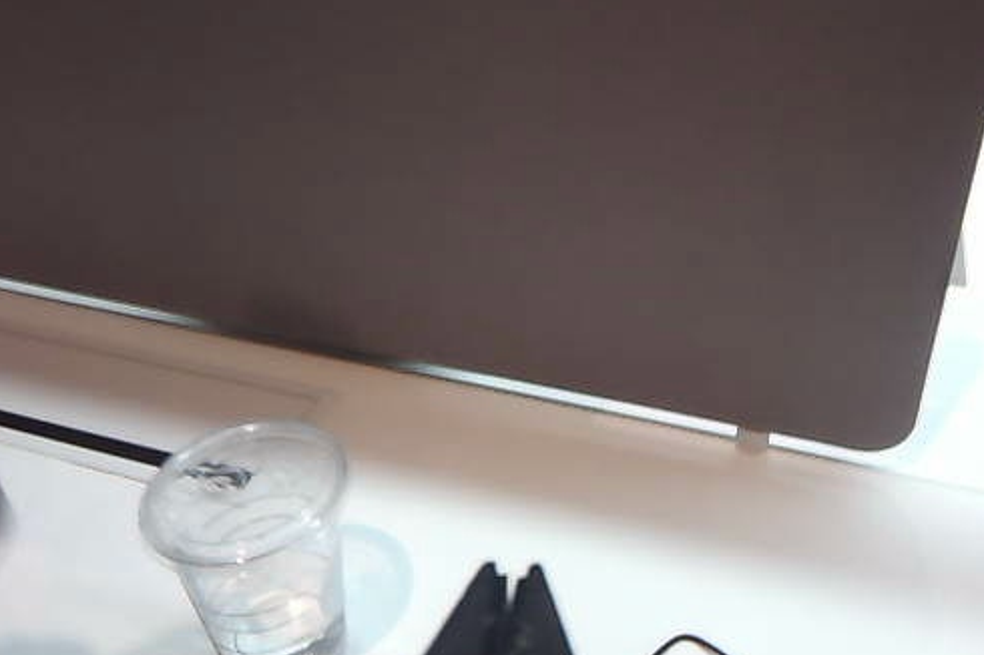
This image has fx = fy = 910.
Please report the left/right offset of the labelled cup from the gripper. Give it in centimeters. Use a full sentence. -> The lateral shift required before the jaws line up with the labelled cup is 15.4 centimeters to the left.
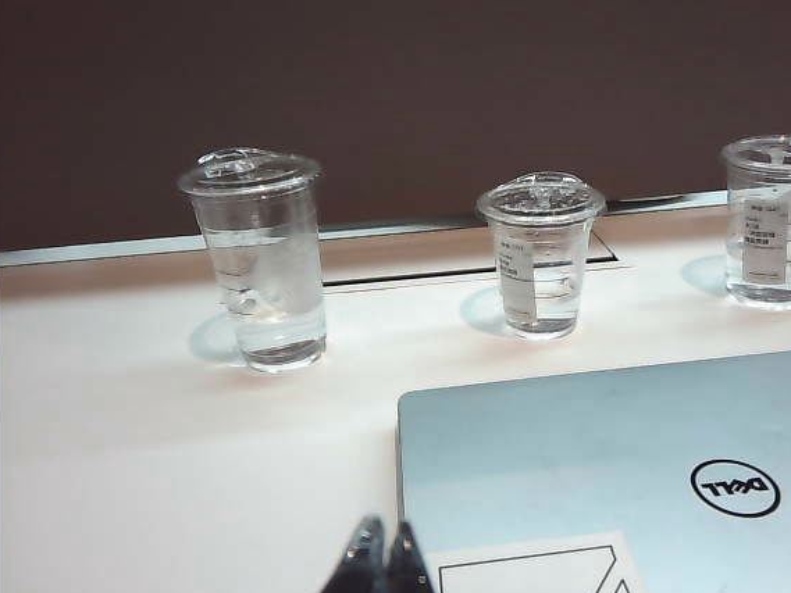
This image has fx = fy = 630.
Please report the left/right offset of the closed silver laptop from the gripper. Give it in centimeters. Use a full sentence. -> The lateral shift required before the jaws line up with the closed silver laptop is 11.3 centimeters to the right.
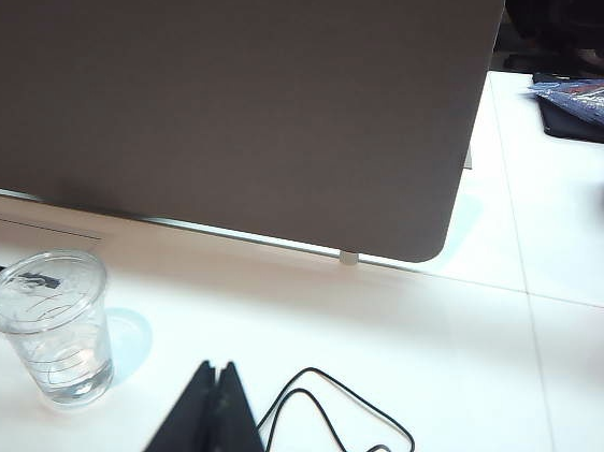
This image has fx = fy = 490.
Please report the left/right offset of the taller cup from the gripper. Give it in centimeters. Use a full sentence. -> The lateral shift required before the jaws line up with the taller cup is 16.0 centimeters to the left.
